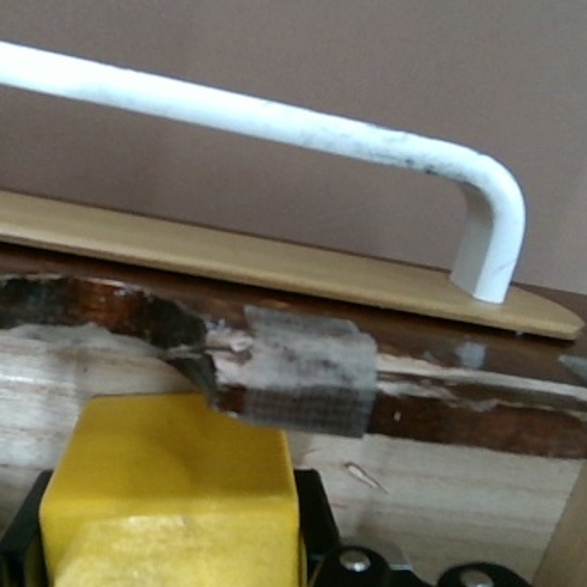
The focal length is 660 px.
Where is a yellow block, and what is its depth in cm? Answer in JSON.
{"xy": [171, 500], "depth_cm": 12.5}
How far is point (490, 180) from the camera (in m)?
0.126
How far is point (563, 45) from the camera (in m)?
0.276
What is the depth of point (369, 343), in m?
0.099
